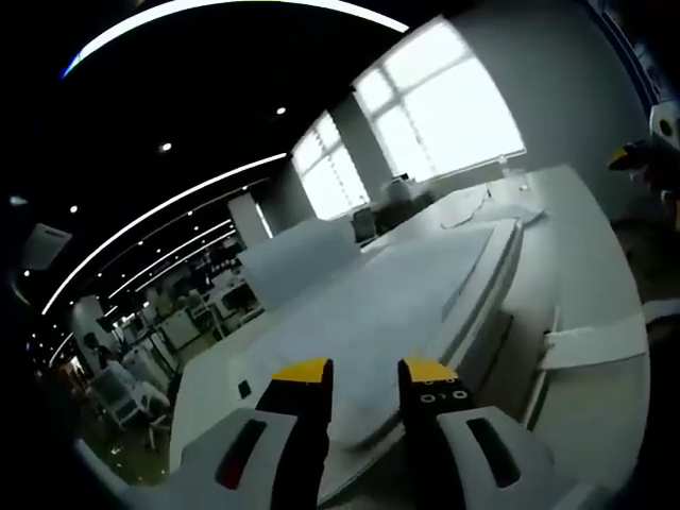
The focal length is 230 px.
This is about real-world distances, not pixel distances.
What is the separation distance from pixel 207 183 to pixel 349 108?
8.646ft

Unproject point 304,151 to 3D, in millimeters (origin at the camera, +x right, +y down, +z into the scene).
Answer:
(-1129, -2094, 4044)

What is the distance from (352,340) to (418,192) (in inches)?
99.00

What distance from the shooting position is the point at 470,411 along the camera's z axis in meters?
0.058

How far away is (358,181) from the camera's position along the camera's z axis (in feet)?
11.373

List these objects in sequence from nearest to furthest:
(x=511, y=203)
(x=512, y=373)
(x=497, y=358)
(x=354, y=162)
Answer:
(x=512, y=373)
(x=497, y=358)
(x=511, y=203)
(x=354, y=162)

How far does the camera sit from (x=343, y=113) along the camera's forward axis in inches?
115.26

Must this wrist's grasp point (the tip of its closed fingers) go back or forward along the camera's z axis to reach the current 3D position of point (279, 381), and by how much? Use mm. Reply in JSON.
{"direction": "back", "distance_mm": 43}

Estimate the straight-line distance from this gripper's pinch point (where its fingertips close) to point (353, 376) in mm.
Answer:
44

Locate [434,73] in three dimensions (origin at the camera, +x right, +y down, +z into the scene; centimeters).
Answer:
(81.0, -201.5, 176.4)

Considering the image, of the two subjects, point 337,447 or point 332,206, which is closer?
point 337,447

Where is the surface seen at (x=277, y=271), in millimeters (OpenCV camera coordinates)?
(-150, 28, 385)

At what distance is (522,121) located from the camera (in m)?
1.418

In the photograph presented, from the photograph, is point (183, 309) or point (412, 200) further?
point (183, 309)

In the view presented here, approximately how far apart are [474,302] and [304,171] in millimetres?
4738

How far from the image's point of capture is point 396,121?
245.6 centimetres

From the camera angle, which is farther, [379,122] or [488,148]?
[379,122]

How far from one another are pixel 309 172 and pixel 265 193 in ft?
5.472

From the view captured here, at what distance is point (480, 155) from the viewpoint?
197.1 centimetres

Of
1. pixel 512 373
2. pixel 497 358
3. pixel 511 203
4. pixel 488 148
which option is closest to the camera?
pixel 512 373

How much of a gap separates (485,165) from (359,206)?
2214 mm

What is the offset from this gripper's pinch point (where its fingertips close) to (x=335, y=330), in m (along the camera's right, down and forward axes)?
(-0.024, 0.029, 0.103)

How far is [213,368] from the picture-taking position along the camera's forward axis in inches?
22.91

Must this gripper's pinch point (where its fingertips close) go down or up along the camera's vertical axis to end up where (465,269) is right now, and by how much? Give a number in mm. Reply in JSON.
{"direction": "up", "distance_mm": 36}

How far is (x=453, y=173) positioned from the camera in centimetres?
229.5

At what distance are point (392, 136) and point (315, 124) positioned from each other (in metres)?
1.692

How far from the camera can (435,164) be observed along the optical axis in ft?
7.933
